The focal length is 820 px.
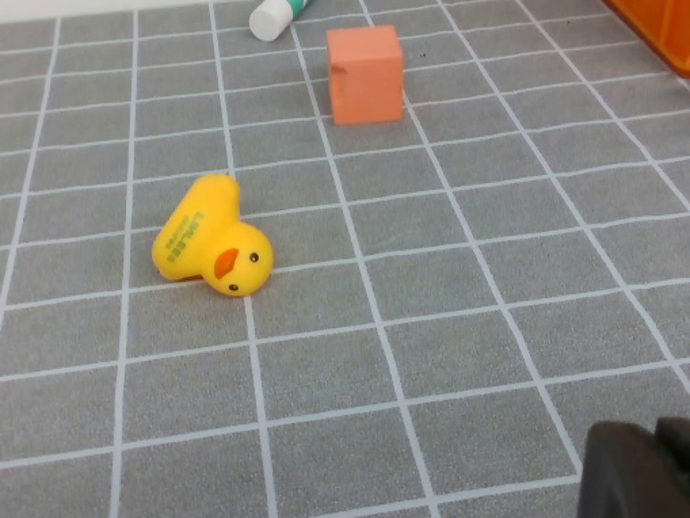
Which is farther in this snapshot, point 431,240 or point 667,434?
point 431,240

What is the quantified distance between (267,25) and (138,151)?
13.7cm

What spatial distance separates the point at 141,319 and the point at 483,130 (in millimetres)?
202

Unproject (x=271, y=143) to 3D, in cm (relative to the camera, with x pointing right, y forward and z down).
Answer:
(-3.8, 42.3, -6.0)

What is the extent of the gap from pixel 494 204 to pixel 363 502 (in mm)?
167

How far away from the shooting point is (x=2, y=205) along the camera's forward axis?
15.38 inches

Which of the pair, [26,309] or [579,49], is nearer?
[26,309]

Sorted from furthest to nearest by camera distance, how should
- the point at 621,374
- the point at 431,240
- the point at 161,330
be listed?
the point at 431,240
the point at 161,330
the point at 621,374

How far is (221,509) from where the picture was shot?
0.258 metres

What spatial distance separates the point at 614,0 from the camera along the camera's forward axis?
51.8cm

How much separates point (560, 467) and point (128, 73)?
0.347m

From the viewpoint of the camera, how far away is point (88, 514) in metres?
0.258

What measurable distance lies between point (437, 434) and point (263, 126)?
0.219m

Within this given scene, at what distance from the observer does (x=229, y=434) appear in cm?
28.0

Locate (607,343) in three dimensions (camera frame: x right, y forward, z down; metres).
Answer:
(0.097, 0.306, 0.031)

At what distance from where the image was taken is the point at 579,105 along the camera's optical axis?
43.8 centimetres

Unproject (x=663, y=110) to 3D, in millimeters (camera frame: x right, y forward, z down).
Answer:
(163, 429, -76)

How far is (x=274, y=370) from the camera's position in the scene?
302 mm

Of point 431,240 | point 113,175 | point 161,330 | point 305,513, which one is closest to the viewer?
point 305,513

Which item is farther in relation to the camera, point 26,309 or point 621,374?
point 26,309

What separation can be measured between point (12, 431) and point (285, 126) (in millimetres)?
217

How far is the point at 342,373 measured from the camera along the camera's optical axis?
0.982ft

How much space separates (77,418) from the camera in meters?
0.288
